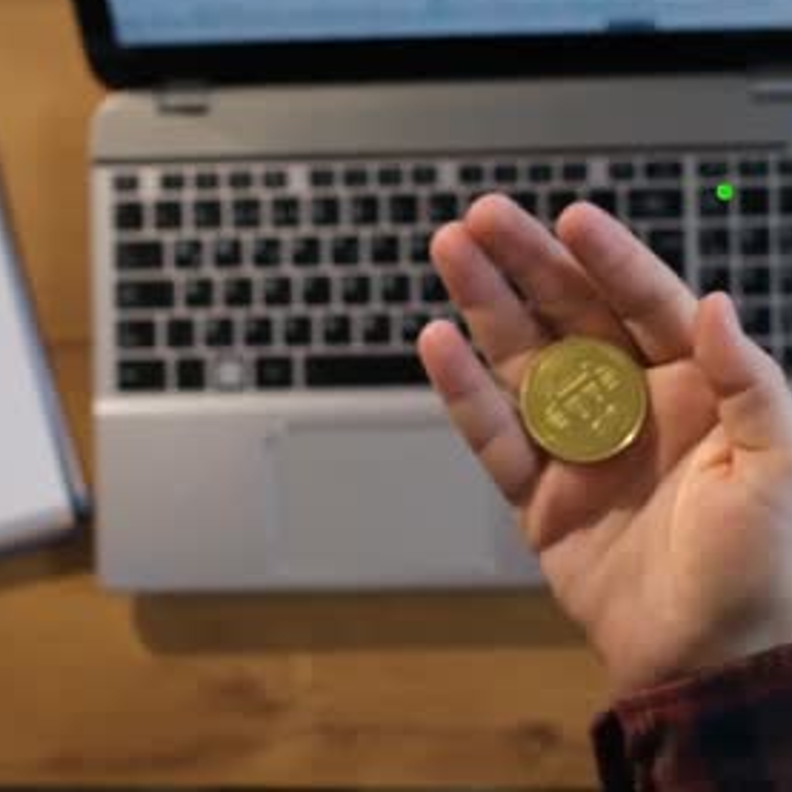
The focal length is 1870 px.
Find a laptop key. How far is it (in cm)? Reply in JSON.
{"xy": [364, 370], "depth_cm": 76.2}
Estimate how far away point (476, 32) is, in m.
0.757
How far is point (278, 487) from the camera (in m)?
0.763
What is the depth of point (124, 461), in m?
0.760
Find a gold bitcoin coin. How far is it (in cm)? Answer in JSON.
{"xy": [581, 401], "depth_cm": 68.5}
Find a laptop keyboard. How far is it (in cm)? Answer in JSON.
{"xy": [381, 287], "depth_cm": 76.4}
